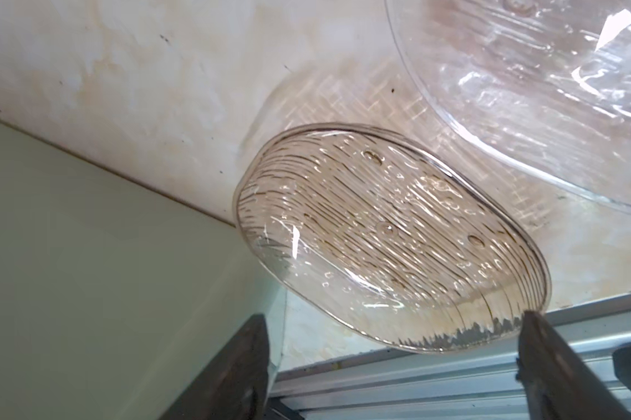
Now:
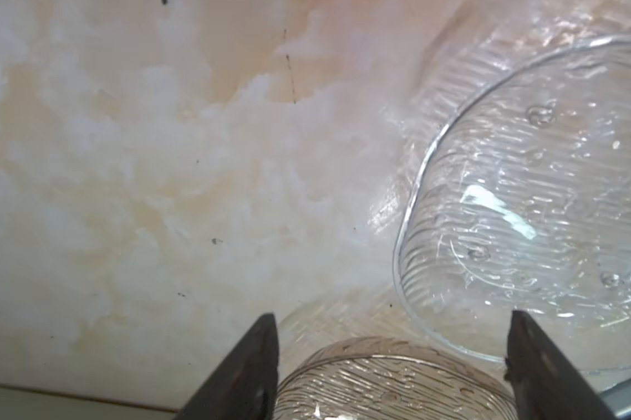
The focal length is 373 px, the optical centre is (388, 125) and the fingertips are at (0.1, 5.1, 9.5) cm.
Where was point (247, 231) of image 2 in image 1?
out of view
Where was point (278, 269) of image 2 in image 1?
[260, 9]
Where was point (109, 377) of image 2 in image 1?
[116, 144]
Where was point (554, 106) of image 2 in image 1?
out of view
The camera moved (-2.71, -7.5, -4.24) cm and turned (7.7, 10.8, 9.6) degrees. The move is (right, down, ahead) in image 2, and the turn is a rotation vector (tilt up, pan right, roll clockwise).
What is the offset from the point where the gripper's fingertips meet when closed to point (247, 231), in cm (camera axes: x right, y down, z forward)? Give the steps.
Same point in image 1: out of view, so can't triangulate
Depth by eye: about 16.4 cm
Right of the camera: about -6.3 cm
Down from the camera: about 4.4 cm
From the fingertips = (right, down, depth) - fingertips = (-6.3, 4.4, 16.4) - (0.1, 5.1, 9.5) = (-6.4, -0.7, 6.9) cm
Would the fingertips close on that exact spot? no
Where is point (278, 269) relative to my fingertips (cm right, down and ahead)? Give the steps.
Same point in image 1: (260, 9)
Lens distortion: small, but non-square pixels can throw off triangulation
Depth by eye: about 17.5 cm
Right of the camera: about -5.2 cm
Down from the camera: about 6.3 cm
From the fingertips = (right, down, depth) - fingertips = (-5.2, 6.3, 17.5) - (0.1, 5.1, 9.5) = (-5.3, 1.2, 8.0) cm
Would the fingertips close on that exact spot? no
